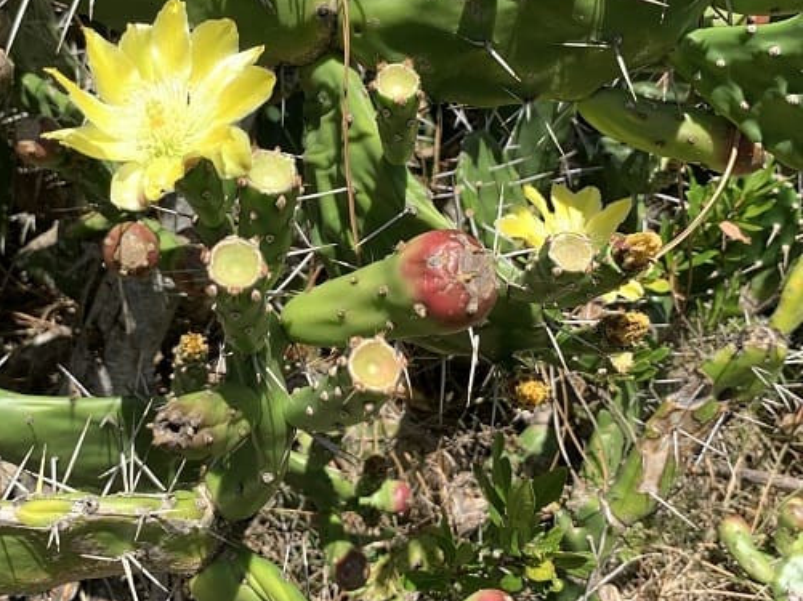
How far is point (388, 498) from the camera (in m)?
0.561
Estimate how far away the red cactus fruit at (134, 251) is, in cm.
42.9
